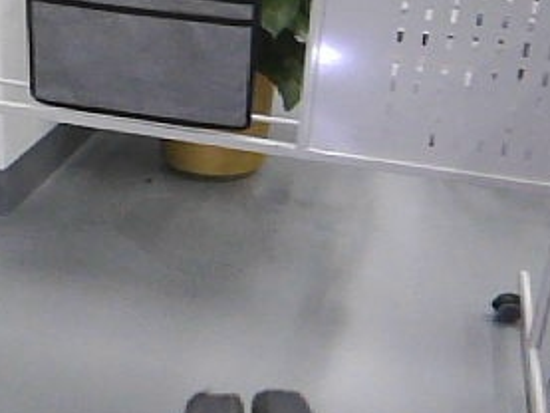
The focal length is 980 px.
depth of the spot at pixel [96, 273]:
204.9 cm
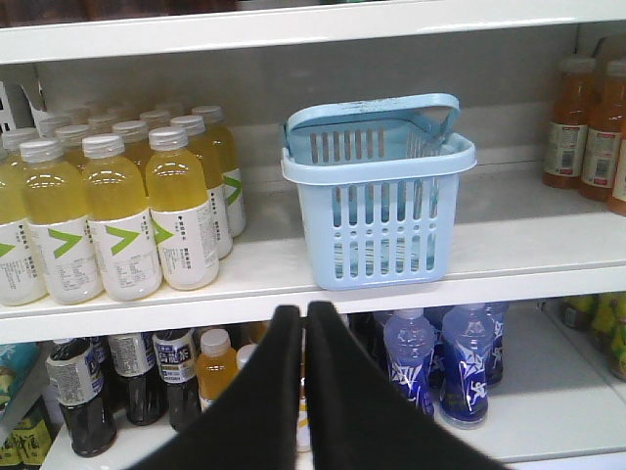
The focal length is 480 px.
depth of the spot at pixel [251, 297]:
55.4 cm
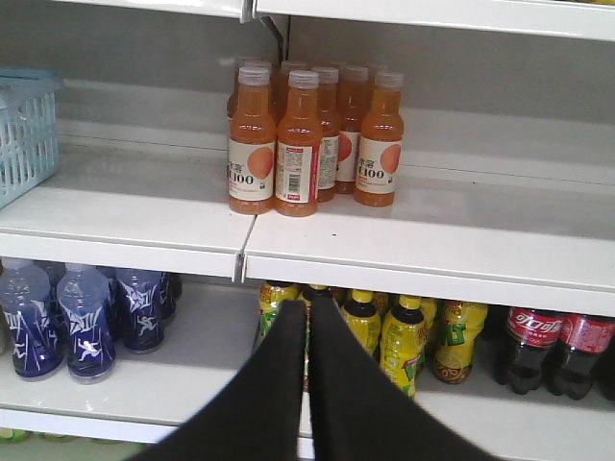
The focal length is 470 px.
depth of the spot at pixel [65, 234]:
59.1 cm
